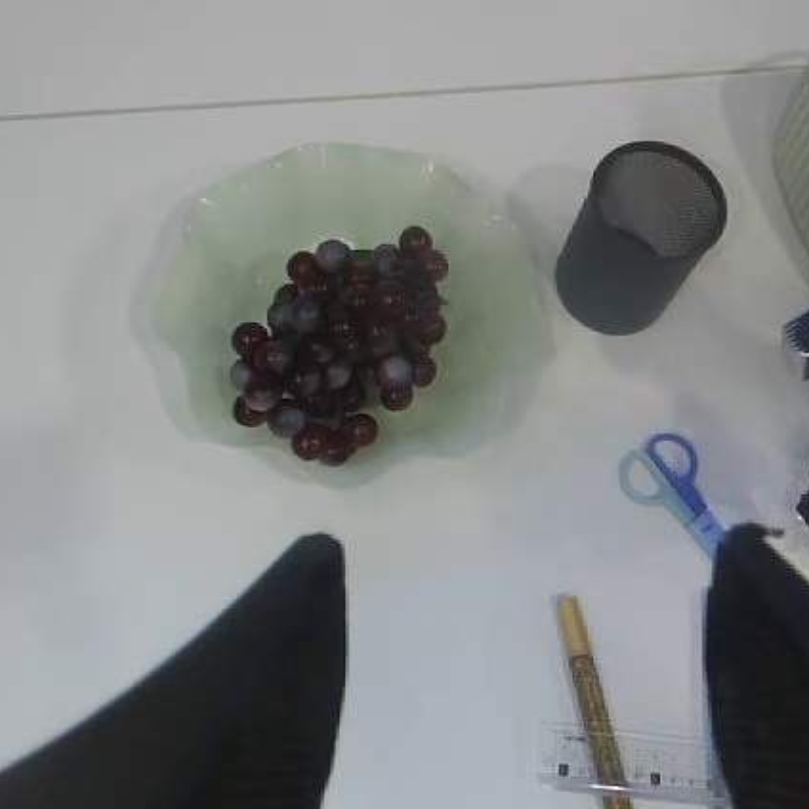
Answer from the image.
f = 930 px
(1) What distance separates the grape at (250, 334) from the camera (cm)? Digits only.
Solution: 48.8
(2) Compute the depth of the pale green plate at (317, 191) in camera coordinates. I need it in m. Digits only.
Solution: 0.590
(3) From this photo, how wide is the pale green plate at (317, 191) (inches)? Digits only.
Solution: 8.8
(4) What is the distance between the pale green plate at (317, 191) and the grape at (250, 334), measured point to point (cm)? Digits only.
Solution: 13.8
